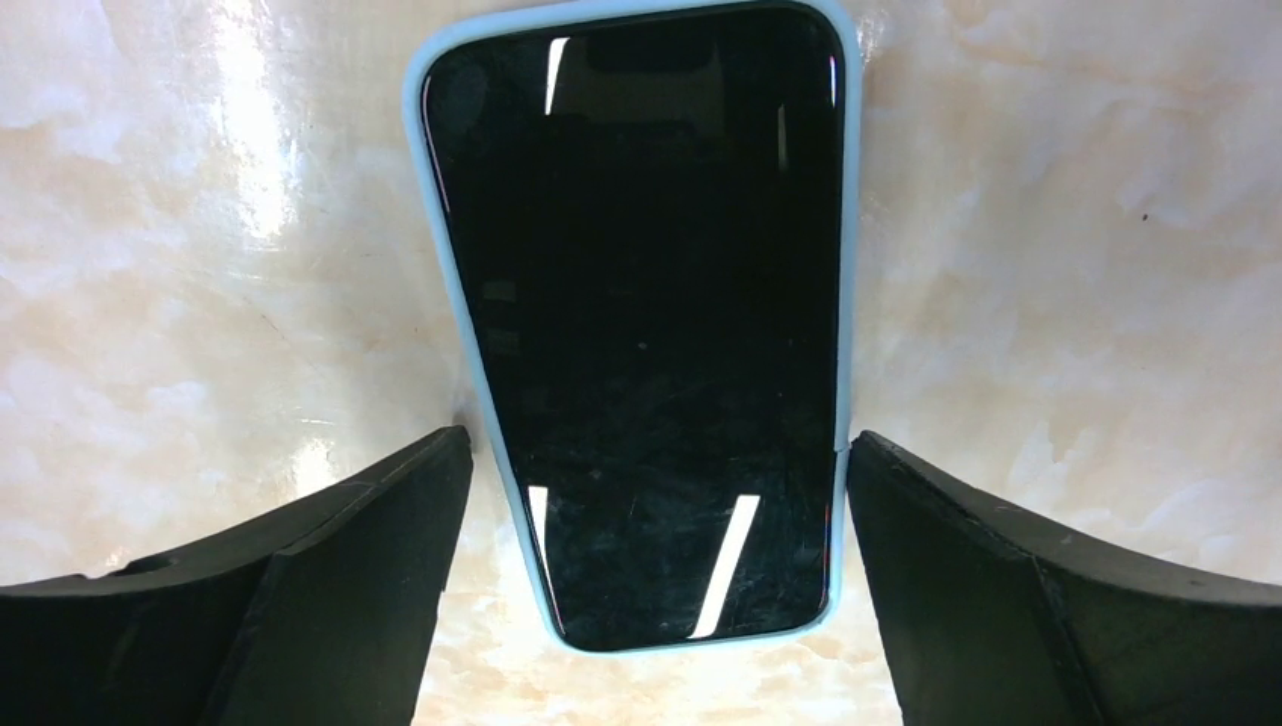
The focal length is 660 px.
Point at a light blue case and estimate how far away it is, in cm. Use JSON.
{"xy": [446, 41], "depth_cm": 10.2}
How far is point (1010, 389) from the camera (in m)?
0.15
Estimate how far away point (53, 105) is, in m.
0.11
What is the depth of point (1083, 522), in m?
0.17
